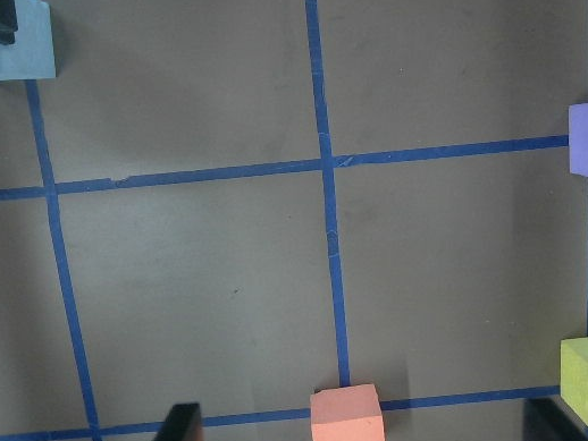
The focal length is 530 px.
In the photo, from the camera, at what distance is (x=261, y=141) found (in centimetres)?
45.8

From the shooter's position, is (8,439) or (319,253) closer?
(319,253)

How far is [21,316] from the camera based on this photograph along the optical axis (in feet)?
1.630

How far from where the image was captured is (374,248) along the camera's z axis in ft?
1.549

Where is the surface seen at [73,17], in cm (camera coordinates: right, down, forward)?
(-18.2, -16.8, 44.5)

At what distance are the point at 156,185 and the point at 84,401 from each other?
22.2 cm

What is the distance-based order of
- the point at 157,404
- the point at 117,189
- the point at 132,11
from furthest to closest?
the point at 157,404 → the point at 117,189 → the point at 132,11

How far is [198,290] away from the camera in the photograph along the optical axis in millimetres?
486

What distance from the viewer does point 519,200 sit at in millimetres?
459

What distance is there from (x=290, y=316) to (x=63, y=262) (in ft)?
0.689

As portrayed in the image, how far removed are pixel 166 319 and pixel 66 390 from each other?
121mm

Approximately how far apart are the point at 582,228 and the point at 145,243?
1.284 feet

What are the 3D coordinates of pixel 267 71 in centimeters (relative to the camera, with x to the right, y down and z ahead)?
(-2.2, -12.5, 44.7)

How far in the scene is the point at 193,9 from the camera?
440mm

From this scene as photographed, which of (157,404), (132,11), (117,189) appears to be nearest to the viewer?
(132,11)

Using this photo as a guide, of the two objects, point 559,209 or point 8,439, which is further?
point 8,439

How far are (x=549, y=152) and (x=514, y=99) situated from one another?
0.057 m

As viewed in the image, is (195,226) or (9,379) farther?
(9,379)

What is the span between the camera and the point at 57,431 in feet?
1.698

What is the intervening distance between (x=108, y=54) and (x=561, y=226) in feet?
1.376

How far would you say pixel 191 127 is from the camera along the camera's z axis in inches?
18.03

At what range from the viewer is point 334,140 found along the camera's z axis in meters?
0.455

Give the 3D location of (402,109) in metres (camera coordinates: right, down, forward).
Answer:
(0.093, -0.095, 0.448)
